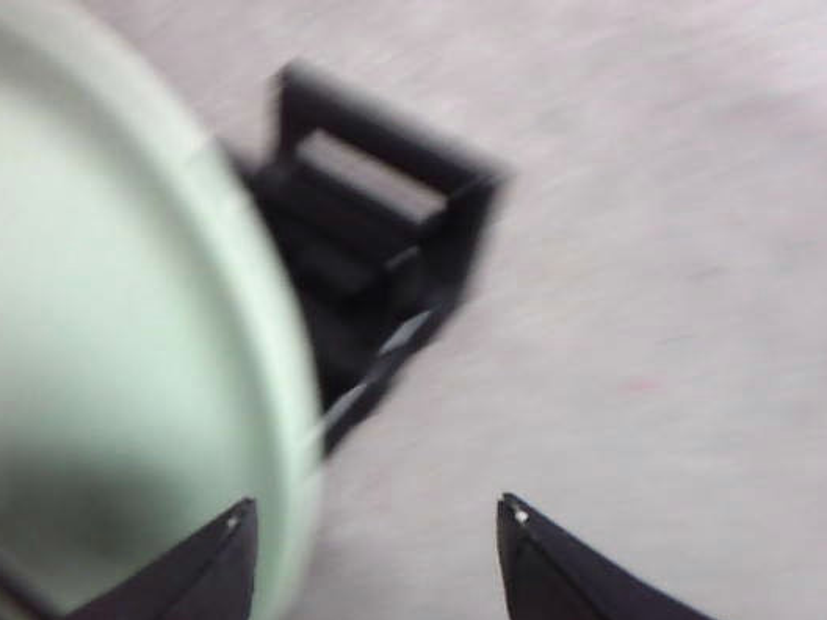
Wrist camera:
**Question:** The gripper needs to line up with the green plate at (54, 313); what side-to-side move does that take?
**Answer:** 9.2 cm left

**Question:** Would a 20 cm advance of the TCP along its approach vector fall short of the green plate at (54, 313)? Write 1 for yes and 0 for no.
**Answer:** 0

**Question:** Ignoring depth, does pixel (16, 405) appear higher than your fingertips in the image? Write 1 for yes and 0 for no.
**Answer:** 1

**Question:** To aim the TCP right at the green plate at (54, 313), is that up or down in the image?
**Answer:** Up

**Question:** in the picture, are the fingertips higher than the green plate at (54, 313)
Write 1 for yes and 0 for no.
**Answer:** 0

